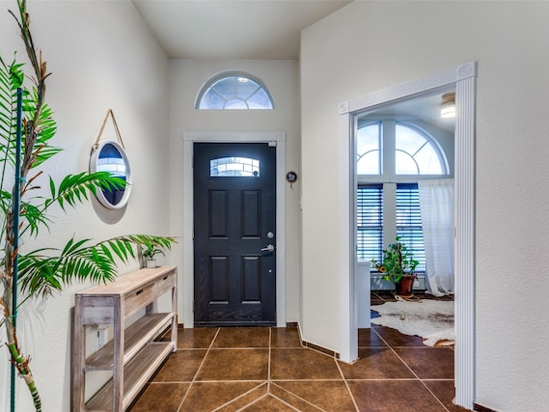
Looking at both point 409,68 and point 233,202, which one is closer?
point 409,68

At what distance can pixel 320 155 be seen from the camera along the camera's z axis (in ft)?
8.07

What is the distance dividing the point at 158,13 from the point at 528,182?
2989mm

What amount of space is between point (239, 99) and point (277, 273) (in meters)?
1.97

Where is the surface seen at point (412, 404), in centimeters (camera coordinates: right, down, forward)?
(89, 128, 177)

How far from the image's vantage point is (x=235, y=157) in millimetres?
3108

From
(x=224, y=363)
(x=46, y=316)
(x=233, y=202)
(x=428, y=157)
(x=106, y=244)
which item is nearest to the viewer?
(x=46, y=316)

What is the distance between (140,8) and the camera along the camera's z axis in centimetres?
240

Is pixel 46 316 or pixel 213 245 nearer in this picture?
pixel 46 316

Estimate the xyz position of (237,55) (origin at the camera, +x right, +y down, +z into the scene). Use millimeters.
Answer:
(-388, -1619, 3057)

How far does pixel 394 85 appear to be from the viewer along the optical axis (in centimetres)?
202

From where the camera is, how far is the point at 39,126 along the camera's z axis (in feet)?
3.96

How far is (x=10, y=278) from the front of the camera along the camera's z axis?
1092 mm

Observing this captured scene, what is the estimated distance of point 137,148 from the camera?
2.45 metres

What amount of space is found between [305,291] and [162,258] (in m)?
1.48

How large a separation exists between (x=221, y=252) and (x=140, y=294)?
123 centimetres

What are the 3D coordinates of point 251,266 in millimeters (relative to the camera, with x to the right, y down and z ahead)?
(-246, 661, 3084)

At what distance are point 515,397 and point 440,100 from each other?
329 cm

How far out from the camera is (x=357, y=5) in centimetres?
222

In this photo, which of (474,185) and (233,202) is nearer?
(474,185)

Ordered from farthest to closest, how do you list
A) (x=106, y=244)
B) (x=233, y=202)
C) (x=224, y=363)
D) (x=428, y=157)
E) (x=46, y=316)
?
(x=428, y=157), (x=233, y=202), (x=224, y=363), (x=106, y=244), (x=46, y=316)

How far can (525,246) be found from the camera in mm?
1522

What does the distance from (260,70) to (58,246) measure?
8.36ft
